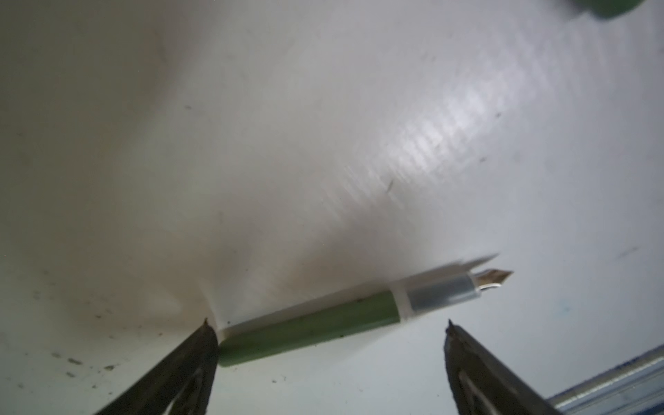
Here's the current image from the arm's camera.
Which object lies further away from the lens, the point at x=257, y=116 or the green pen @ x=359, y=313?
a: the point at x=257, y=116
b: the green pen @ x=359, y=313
b
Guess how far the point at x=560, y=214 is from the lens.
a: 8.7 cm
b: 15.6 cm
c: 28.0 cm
a
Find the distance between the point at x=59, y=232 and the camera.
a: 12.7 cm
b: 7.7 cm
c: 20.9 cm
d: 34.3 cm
b
